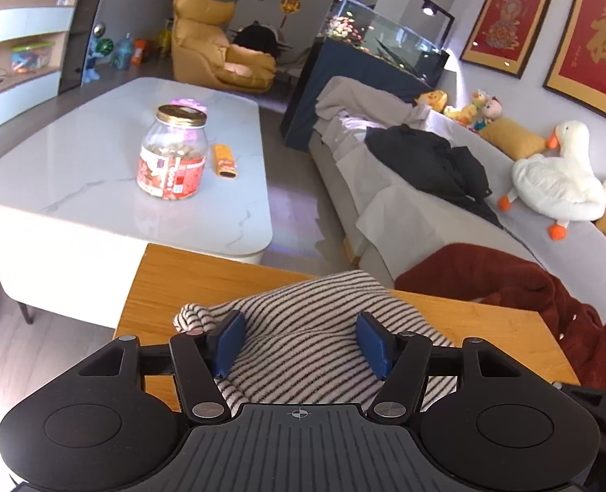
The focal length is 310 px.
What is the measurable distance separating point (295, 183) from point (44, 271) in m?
1.46

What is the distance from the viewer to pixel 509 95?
1433 millimetres

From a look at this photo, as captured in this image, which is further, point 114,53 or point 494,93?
point 114,53

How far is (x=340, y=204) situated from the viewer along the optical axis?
1.45m

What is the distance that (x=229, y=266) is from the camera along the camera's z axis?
0.25m

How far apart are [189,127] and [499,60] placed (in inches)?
83.53

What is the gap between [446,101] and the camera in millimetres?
1949

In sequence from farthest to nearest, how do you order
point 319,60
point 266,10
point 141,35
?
point 266,10, point 141,35, point 319,60

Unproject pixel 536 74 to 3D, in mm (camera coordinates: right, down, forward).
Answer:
(1391, -1020, 1212)

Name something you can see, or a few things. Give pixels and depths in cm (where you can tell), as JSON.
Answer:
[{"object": "white coffee table", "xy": [92, 189], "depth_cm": 43.0}, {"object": "wooden table", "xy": [199, 279], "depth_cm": 22.6}, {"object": "small orange packet", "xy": [224, 161], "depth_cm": 65.2}, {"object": "plush duck", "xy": [557, 181], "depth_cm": 90.8}, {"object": "black-and-white striped garment", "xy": [310, 304]}, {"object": "dark red blanket", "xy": [516, 287], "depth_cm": 55.4}]

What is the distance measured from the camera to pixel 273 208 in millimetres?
1431

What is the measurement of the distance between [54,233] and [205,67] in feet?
5.64

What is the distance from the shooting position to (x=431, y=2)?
1.78 meters

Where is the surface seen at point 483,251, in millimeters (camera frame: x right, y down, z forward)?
(445, 14, 667)

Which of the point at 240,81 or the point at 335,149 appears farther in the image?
the point at 240,81

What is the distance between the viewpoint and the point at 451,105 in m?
1.97

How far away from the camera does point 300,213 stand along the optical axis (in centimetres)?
148.4

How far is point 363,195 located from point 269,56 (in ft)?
5.16
